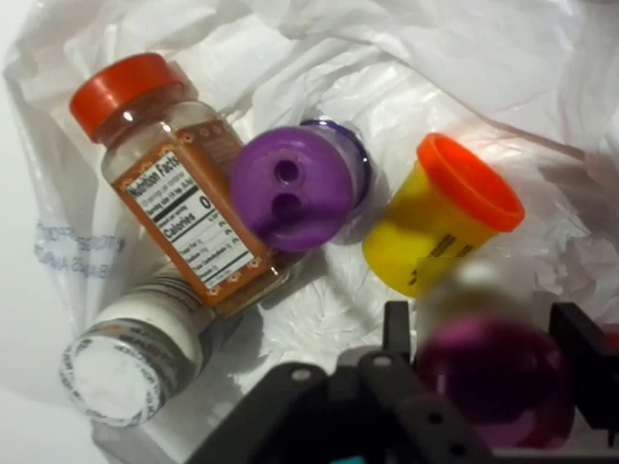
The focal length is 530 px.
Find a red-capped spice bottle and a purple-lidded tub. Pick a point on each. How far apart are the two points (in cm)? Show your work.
Red-capped spice bottle: pixel (171, 142), depth ≈ 20.4 cm
Purple-lidded tub: pixel (490, 363), depth ≈ 14.7 cm
Offset in the image plane ≈ 13.5 cm
Depth offset = 20.4 − 14.7 = 5.7 cm
Total distance = √(offset in the image plane² + depth offset²) = √(13.5² + 5.7²) = 14.7 cm
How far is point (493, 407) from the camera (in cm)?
14.5
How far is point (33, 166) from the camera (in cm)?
21.8
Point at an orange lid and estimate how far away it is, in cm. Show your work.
Location: (465, 178)
Edge pixels: (420, 142), (519, 222)
Span in the image = √((519 − 420)² + (222 − 142)²) = 127 px
Real span ≈ 4.8 cm
Depth = focal length × real span ÷ span in the image = 530 × 4.8 ÷ 127 = 20.0 cm
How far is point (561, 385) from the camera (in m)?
0.147
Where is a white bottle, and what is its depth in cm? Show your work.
Location: (136, 358)
Edge pixels: (103, 311), (176, 394)
Span in the image = √((176 − 103)² + (394 − 311)²) = 111 px
Real span ≈ 4.3 cm
Depth = focal length × real span ÷ span in the image = 530 × 4.3 ÷ 111 = 20.5 cm
